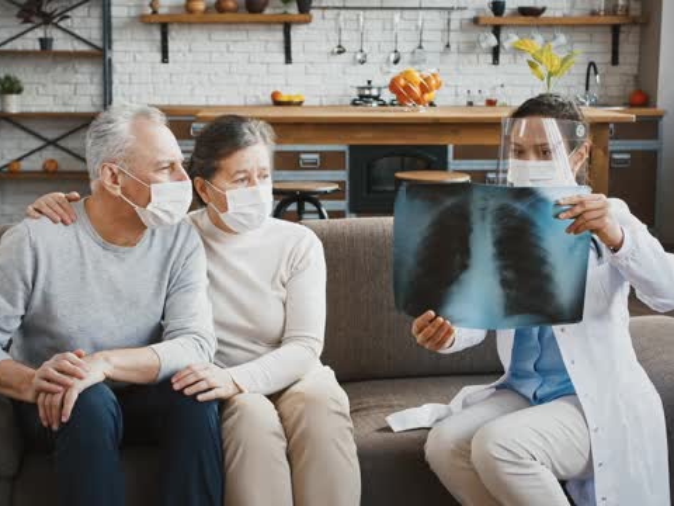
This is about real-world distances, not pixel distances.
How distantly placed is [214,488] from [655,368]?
1.02 m

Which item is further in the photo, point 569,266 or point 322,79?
point 322,79

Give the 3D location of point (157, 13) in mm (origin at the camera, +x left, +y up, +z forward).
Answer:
(1207, 1614, 7224)

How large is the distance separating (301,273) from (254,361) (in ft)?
0.79

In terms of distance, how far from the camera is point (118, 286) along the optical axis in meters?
2.25

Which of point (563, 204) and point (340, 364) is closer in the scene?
point (563, 204)

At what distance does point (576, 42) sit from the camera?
24.7 ft

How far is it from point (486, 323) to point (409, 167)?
4281 mm

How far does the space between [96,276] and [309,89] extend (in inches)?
211

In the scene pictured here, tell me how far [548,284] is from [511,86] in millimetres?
5682

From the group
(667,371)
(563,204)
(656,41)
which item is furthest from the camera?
(656,41)

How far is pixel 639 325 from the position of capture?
270 centimetres

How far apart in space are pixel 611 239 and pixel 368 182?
425 cm

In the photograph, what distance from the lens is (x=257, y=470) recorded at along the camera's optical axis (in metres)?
2.06

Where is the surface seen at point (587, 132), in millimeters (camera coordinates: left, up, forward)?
(-509, 244, 2184)

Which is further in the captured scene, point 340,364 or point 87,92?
point 87,92

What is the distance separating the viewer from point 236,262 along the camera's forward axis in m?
2.41

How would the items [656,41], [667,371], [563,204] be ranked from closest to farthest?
1. [563,204]
2. [667,371]
3. [656,41]

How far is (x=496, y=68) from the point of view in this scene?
7511 millimetres

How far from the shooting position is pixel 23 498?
2190 millimetres

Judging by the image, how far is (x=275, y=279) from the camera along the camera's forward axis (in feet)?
7.85

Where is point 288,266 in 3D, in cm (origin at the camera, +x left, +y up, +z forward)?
(11, -3, 241)

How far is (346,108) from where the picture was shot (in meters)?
6.57
